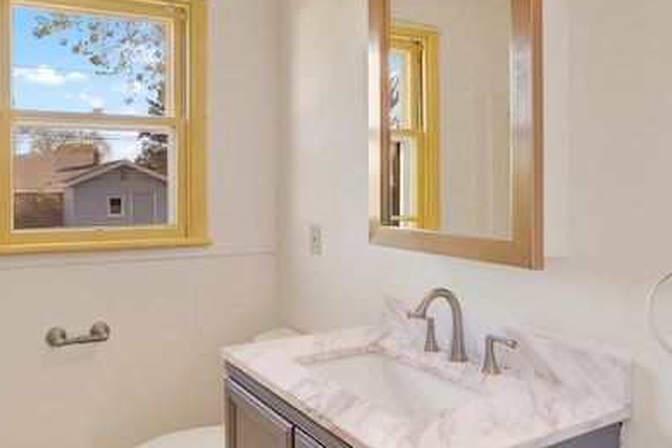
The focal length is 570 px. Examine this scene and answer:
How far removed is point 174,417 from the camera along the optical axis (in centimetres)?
233

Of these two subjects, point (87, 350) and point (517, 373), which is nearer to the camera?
point (517, 373)

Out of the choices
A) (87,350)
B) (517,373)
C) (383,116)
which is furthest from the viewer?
(87,350)

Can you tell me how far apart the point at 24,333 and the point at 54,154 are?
2.17 feet

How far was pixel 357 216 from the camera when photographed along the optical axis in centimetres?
202

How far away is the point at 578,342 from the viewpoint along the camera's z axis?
1363 millimetres

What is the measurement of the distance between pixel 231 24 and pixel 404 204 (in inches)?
46.7

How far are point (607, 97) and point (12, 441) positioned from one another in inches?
84.4

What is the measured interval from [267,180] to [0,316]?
115cm

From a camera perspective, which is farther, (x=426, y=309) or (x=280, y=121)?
(x=280, y=121)

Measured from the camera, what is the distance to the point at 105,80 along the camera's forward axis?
7.05 ft

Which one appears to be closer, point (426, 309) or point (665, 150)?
point (665, 150)

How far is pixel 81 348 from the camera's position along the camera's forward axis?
211 cm

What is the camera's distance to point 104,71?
2.14 meters

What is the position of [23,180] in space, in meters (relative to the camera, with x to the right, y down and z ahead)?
(-1.15, -0.16, 2.01)

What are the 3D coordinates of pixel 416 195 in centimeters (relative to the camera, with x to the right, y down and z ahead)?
(23, -9, 168)

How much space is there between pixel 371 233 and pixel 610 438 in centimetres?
80

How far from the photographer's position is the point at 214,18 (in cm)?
229

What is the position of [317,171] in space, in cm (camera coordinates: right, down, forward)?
(-7, -21, 221)

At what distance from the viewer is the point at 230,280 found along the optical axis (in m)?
2.41

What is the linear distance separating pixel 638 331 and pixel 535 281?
259 mm

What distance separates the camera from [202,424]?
94.0 inches

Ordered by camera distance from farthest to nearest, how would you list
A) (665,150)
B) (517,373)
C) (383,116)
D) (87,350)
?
1. (87,350)
2. (383,116)
3. (517,373)
4. (665,150)
